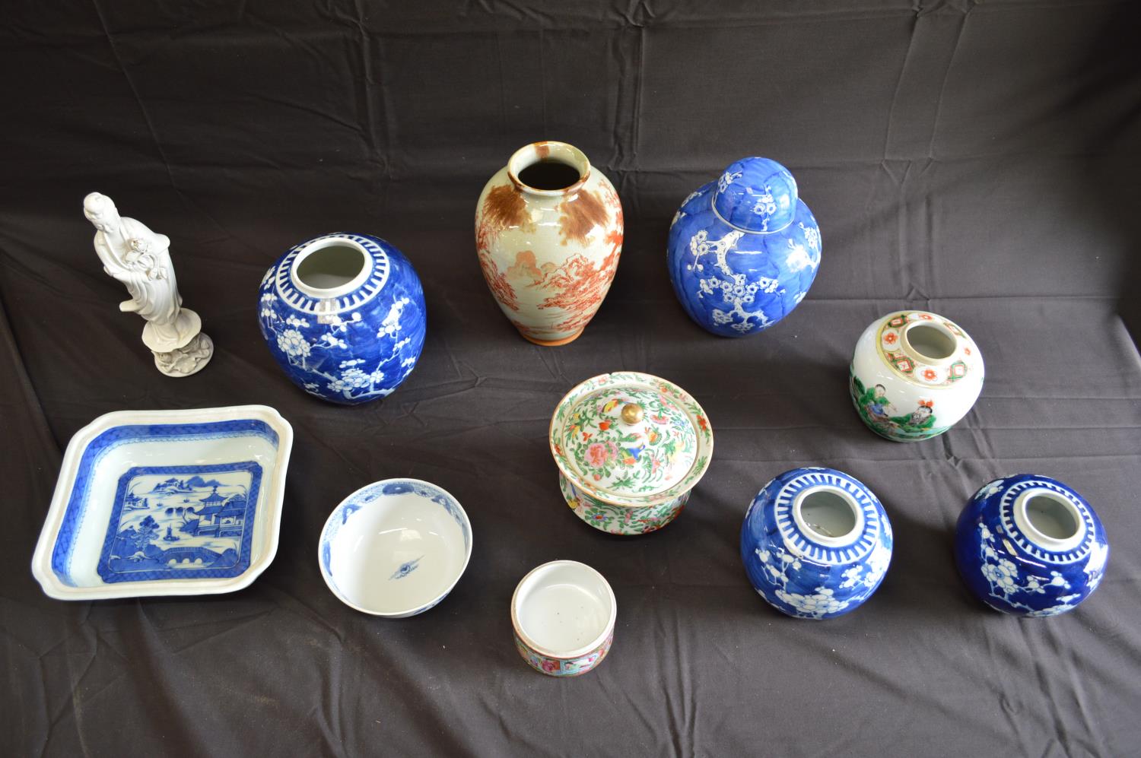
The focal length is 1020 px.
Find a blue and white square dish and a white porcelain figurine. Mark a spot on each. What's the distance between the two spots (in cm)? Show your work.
Blue and white square dish: at (166, 504), depth ≈ 94.3 cm
White porcelain figurine: at (150, 289), depth ≈ 93.8 cm
Difference across the image ≈ 20.0 cm
Depth difference = 94.3 - 93.8 = 0.5 cm
Distance = √(difference across the image² + depth difference²) = √(20.0² + 0.5²) = 20.0 cm
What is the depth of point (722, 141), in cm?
108.3
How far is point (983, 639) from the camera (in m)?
0.865
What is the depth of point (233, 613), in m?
0.873
